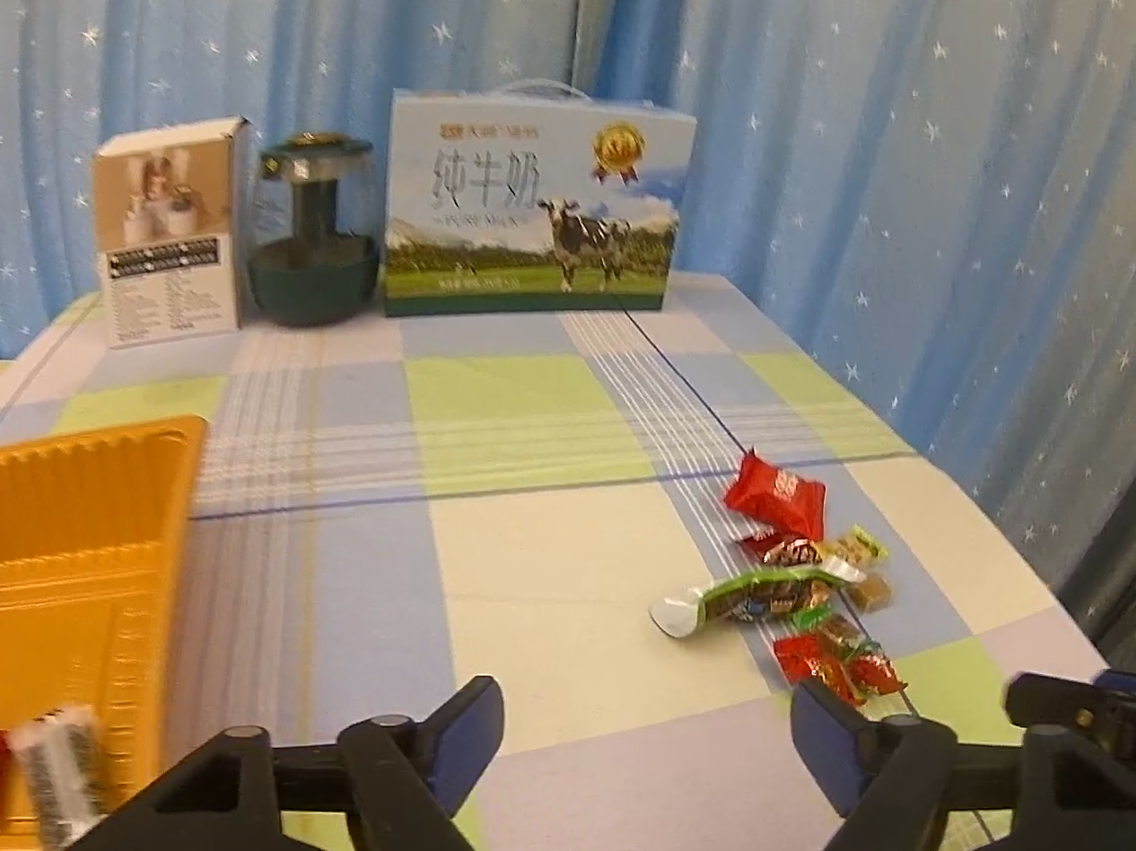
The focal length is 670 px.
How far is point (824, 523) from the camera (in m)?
0.424
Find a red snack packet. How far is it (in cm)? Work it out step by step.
Location: (783, 499)
Opposite edges: (769, 525), (793, 473)
Size in the image = sqrt((793 - 769)**2 + (525 - 473)**2) = 57 px
True size ~ 3.6 cm
Depth = focal length * true size / size in the image = 670 * 3.6 / 57 = 42.3 cm
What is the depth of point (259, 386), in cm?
44.0
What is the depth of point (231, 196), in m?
0.431
